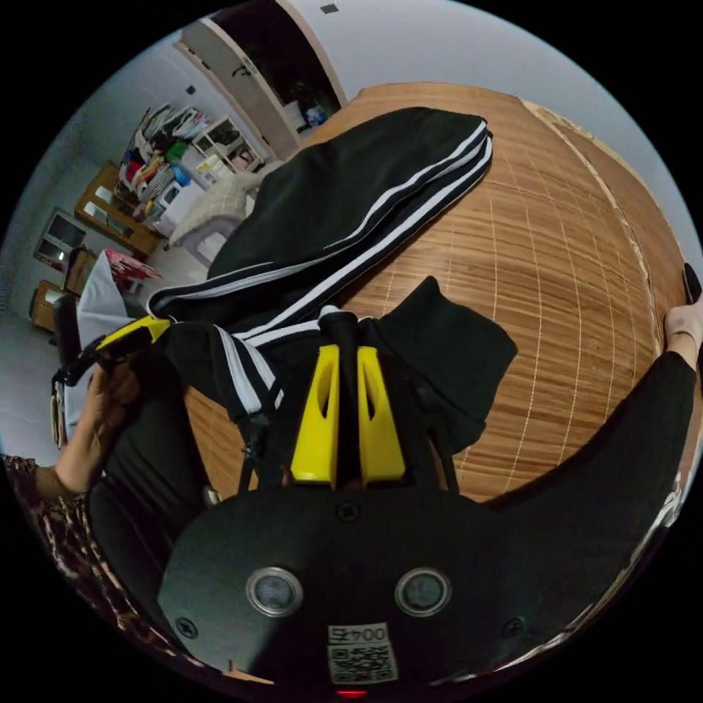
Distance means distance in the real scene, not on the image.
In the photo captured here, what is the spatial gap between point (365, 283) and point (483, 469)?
27.4cm

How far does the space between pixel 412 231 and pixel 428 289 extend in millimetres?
97

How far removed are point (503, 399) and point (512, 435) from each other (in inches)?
1.74

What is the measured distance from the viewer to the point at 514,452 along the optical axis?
0.575 ft

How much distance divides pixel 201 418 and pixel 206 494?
0.151m

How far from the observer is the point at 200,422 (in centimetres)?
31.5

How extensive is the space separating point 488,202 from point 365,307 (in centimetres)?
26.5

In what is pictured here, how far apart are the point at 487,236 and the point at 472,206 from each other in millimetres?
63

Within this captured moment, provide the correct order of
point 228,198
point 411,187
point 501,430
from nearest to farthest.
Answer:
point 501,430
point 411,187
point 228,198

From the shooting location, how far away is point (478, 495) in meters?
0.181

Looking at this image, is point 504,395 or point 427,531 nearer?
point 427,531

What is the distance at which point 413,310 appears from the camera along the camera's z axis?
22.2 cm

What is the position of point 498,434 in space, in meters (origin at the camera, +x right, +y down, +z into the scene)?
(0.163, 0.086, 0.186)

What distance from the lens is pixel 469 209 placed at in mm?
229

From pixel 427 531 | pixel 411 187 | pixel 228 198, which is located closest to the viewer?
pixel 427 531

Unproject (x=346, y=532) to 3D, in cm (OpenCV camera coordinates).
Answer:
(-0.2, 4.5, 4.1)

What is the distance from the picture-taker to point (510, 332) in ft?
0.642

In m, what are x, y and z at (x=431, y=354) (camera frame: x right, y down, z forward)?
(0.083, -0.003, 0.207)

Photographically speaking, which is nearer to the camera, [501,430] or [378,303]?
[501,430]

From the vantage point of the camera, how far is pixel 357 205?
27.4cm

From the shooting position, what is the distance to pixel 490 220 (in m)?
0.218

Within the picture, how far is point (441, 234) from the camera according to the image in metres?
0.238

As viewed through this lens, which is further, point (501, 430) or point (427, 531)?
point (501, 430)
